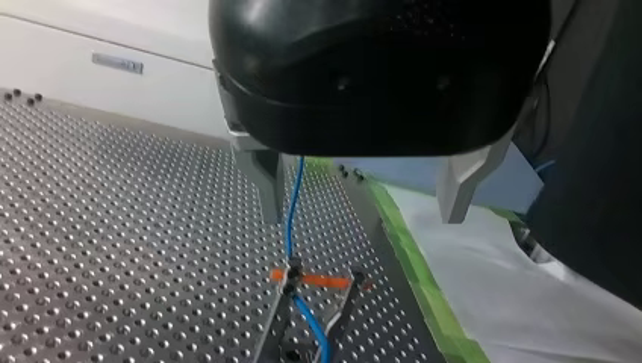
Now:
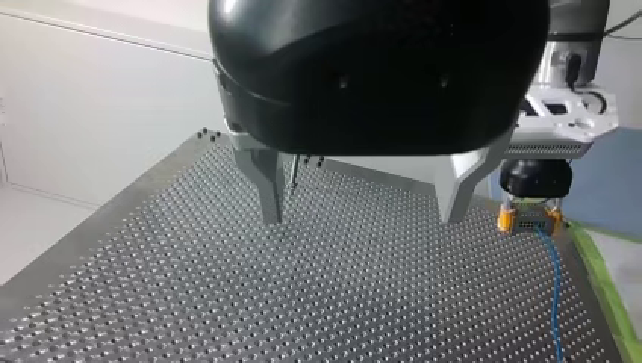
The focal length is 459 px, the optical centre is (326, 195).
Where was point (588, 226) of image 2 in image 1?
[383, 180]
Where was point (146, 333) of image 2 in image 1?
out of view
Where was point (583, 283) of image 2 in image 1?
[375, 228]
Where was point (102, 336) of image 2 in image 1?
out of view
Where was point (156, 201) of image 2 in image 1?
out of view
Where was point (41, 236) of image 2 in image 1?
out of view
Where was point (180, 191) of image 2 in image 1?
out of view
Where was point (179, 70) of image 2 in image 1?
out of view
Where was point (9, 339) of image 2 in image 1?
out of view
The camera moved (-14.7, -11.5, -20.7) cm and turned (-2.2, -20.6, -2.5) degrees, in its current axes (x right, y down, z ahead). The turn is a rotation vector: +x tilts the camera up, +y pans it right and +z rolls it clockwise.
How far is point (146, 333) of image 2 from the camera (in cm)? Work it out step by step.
Same point in image 1: out of view, so can't triangulate
Depth by eye ≈ 52.5 cm
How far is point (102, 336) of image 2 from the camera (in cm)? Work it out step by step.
Same point in image 1: out of view, so can't triangulate
Depth by eye ≈ 51.1 cm
